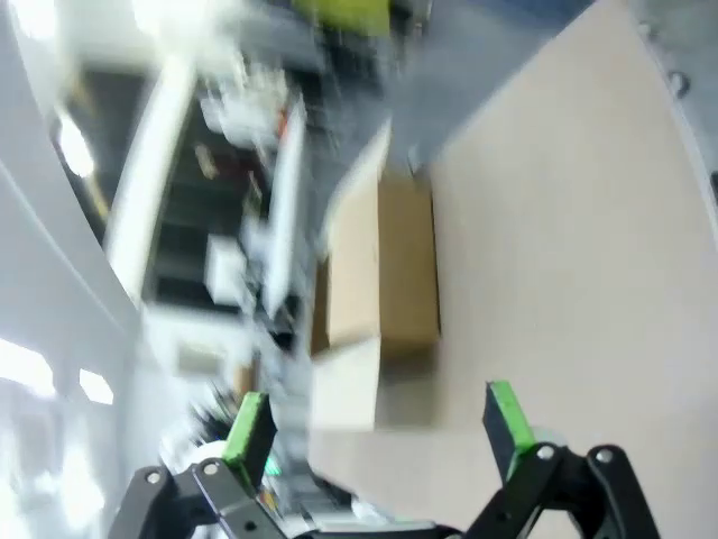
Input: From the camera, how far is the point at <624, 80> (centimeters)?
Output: The camera is 33.3cm from the point at <624, 80>.
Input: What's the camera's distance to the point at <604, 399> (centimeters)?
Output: It's about 33.5cm away.
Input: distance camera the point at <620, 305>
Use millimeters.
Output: 334mm.
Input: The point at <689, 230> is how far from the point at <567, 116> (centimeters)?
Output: My estimate is 23.9cm.
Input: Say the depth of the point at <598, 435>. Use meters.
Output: Maybe 0.332m.
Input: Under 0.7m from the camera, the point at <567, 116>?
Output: Yes.
